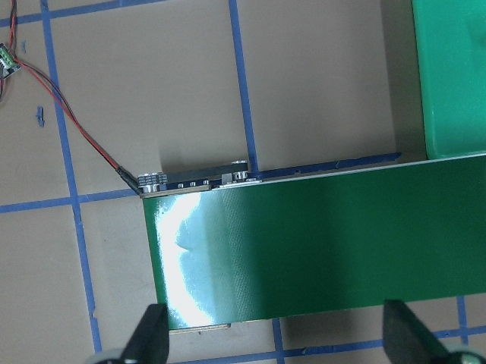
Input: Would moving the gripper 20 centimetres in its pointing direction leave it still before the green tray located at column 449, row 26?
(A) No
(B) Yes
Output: B
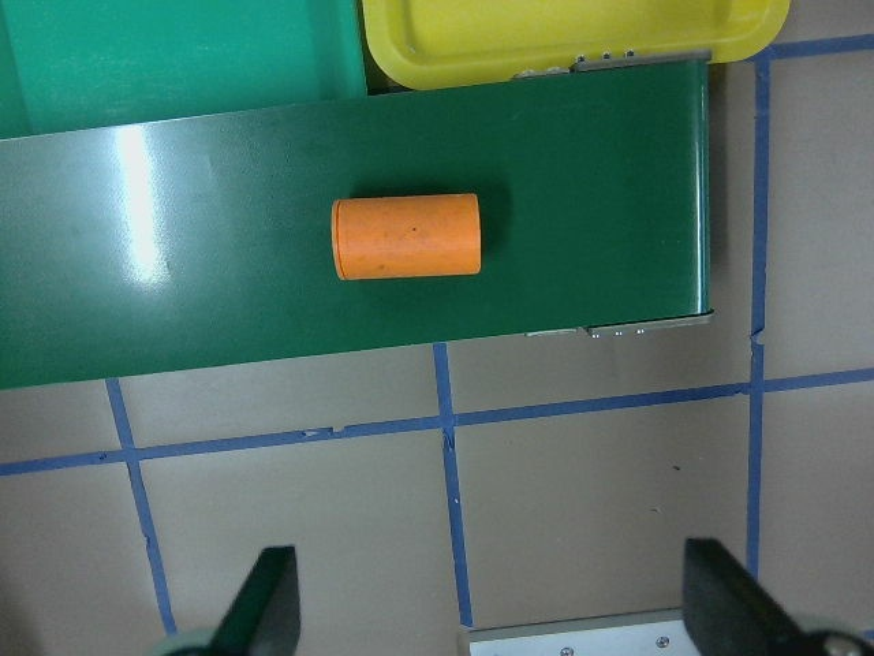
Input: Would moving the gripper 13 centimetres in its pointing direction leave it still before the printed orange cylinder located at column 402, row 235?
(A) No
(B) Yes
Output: B
